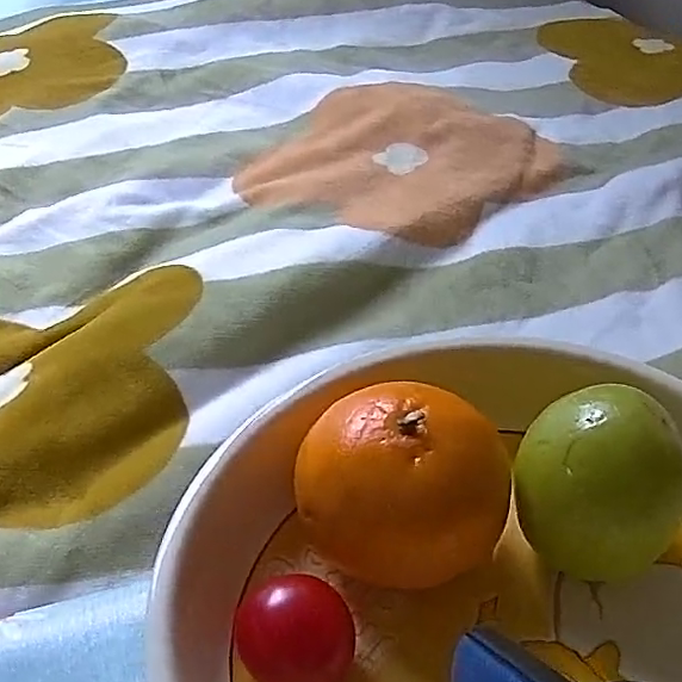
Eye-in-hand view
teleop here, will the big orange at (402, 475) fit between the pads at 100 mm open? yes
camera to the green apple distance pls approx. 222 mm
